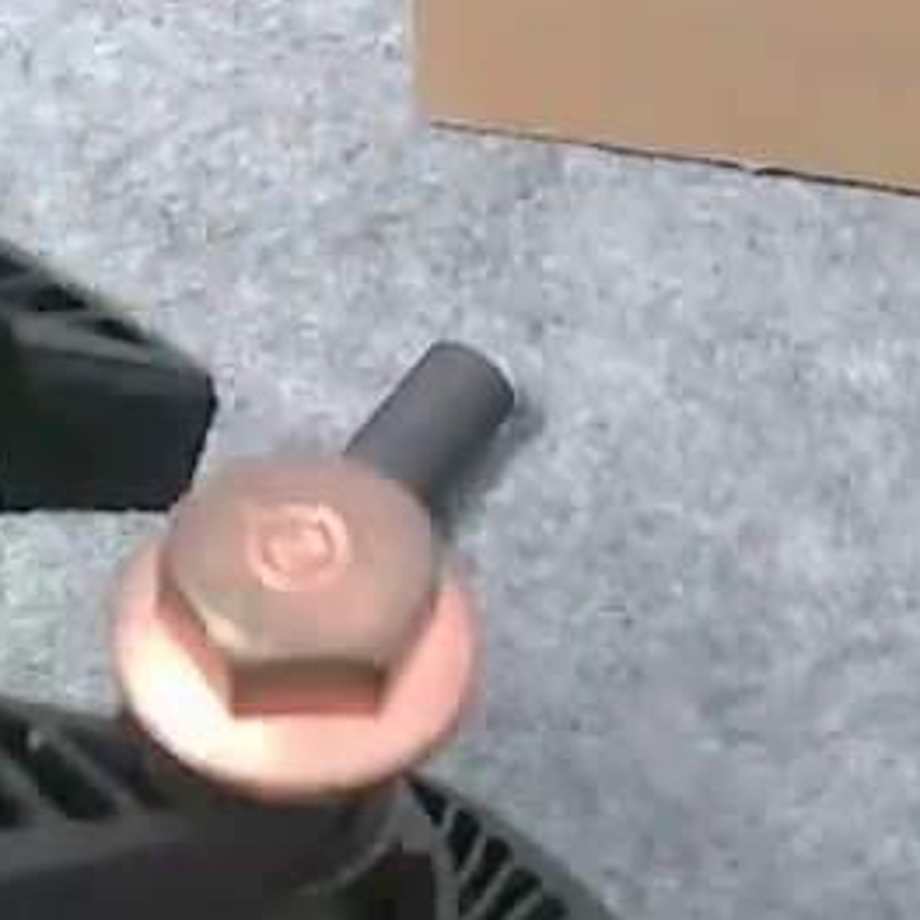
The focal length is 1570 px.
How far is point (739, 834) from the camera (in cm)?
23.5
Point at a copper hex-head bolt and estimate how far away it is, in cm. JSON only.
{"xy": [292, 638], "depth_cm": 7.9}
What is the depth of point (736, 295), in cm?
28.8
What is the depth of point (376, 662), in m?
0.080
